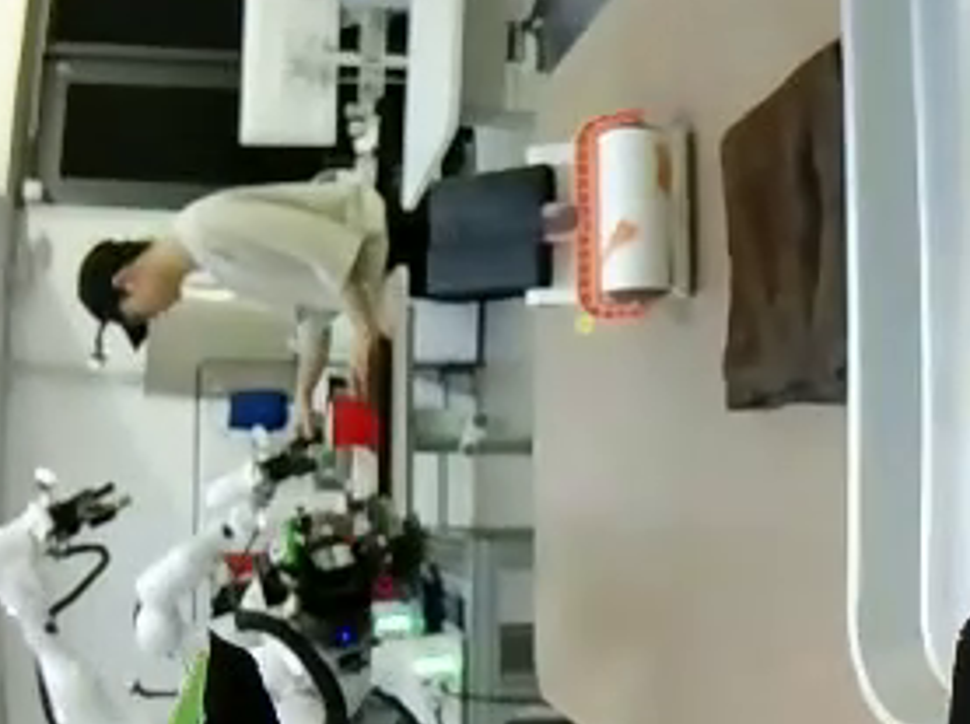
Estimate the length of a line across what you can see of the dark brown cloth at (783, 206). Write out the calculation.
True size ~ 16.3 cm
Endpoints: (782, 86), (787, 404)
Size in pixels = sqrt((787 - 782)**2 + (404 - 86)**2) = 318 px
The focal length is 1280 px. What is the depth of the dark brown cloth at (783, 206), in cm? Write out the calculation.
Distance = focal length * true size / size in pixels = 1280 * 16.3 / 318 = 65.6 cm
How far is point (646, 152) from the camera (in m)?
0.794
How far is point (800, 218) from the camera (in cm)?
61.4
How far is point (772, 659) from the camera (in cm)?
65.1
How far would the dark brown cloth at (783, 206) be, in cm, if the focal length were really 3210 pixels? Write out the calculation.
Distance = focal length * true size / size in pixels = 3210 * 16.3 / 318 = 164.5 cm
